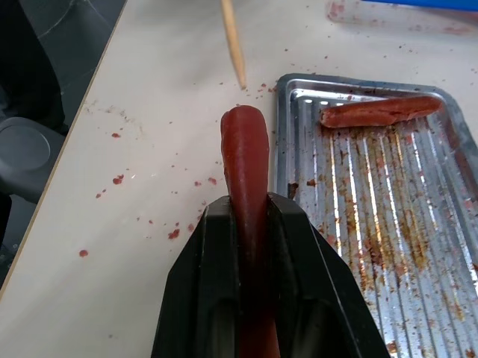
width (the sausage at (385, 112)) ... 0.02 m
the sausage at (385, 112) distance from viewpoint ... 0.21 m
